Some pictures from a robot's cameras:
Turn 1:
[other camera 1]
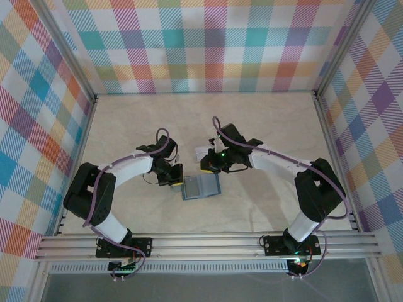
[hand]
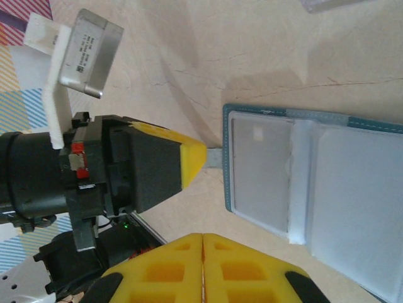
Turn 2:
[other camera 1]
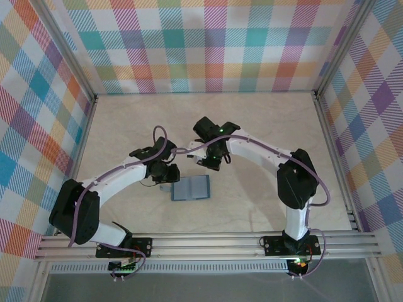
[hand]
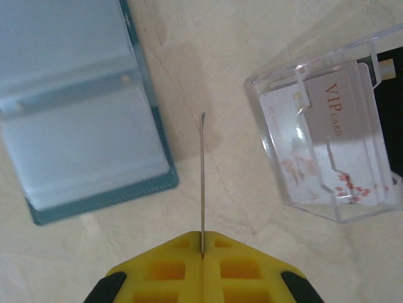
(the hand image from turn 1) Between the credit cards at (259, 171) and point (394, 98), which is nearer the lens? point (394, 98)
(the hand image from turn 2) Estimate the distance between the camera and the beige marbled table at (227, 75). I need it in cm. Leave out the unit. 17.4
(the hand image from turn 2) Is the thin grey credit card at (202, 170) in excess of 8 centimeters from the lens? yes
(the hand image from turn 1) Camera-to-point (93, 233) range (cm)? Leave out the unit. 14.9
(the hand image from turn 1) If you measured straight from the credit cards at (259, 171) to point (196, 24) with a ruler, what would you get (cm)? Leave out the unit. 13.6
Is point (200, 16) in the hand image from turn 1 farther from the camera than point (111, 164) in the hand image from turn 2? yes
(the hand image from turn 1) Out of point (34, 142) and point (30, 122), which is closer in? point (34, 142)
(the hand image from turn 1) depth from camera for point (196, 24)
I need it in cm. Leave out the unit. 21.3
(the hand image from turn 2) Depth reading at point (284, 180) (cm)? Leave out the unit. 19.2
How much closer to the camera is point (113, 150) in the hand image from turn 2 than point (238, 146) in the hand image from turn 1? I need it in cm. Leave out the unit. 3.7
